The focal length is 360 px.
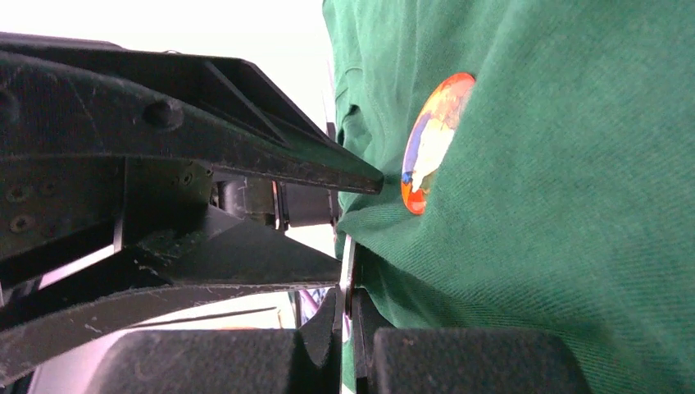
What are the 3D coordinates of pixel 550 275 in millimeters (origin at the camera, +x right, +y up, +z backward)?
(38, -14, -69)

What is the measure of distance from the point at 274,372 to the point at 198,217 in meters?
0.15

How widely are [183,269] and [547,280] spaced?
0.13 m

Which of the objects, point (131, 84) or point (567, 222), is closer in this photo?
point (567, 222)

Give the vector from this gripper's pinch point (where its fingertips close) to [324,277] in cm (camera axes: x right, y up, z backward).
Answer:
(-1.1, 0.2, -1.5)

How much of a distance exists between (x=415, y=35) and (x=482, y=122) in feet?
0.22

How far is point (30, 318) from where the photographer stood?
106mm

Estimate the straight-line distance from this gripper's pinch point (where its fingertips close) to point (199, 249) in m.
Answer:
0.07

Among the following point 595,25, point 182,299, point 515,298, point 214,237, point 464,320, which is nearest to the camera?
point 595,25

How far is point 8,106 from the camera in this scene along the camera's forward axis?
77mm

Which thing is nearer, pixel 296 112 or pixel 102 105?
pixel 102 105

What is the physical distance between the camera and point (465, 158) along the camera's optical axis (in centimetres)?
8.7

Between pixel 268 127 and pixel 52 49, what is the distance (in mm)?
63

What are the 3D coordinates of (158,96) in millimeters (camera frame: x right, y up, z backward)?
(-54, 29, -98)

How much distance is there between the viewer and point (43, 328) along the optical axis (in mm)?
109

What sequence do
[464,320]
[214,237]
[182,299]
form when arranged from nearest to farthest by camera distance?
[464,320], [182,299], [214,237]

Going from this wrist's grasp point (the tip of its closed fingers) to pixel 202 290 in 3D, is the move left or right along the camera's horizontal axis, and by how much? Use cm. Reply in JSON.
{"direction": "left", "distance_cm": 5.6}

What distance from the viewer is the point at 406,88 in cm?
15.5

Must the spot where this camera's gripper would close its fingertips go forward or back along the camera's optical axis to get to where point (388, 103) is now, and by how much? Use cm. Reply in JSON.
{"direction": "forward", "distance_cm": 3.6}

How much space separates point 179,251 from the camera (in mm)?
147

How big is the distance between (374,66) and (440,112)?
98 millimetres

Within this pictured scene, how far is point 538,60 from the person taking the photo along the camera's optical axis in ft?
0.23

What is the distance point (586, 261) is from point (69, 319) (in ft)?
0.48

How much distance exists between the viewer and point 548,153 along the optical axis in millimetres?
68

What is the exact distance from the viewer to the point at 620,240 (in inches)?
2.15

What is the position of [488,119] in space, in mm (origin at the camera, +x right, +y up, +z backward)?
(31, 19, -81)

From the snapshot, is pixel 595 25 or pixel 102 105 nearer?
pixel 595 25
